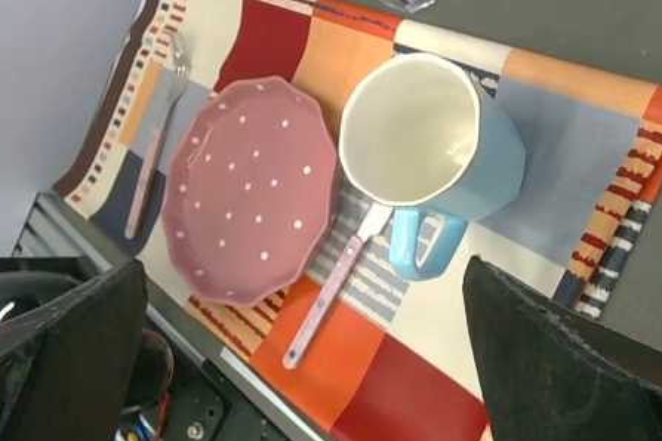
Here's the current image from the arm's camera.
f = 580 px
<question>Would you say the pink dotted plate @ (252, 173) is left or right of the gripper?
[A] right
[B] left</question>
<answer>B</answer>
<question>Quick check: fingertips to the pink dotted plate, along the approach axis, how far?
[A] 256 mm
[B] 168 mm
[C] 110 mm</question>
<answer>A</answer>
